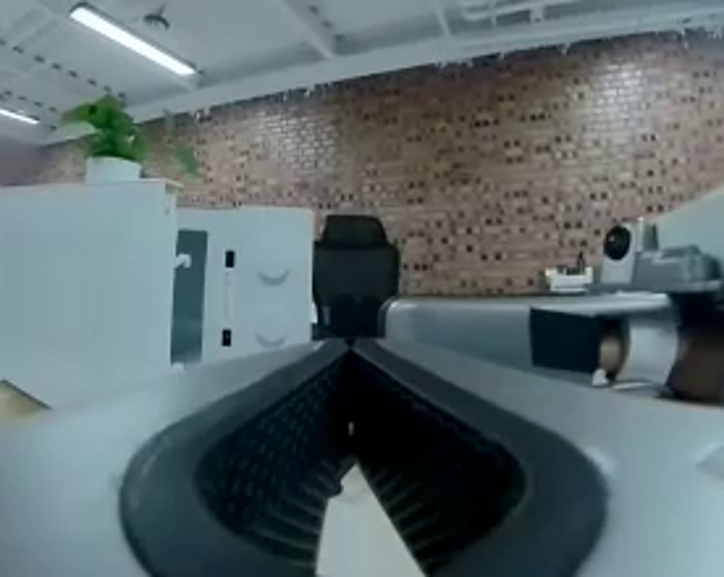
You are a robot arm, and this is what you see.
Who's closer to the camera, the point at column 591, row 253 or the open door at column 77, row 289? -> It looks like the open door at column 77, row 289 is nearer.
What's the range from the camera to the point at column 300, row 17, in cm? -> Estimated at 249.9 centimeters.
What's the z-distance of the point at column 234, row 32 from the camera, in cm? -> Somewhere near 289.1 centimeters.
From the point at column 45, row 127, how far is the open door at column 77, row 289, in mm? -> I get 6233 millimeters.
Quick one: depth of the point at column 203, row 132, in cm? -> The point at column 203, row 132 sits about 373.2 centimeters away.
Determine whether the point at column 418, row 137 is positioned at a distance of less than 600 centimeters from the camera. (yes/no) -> Yes
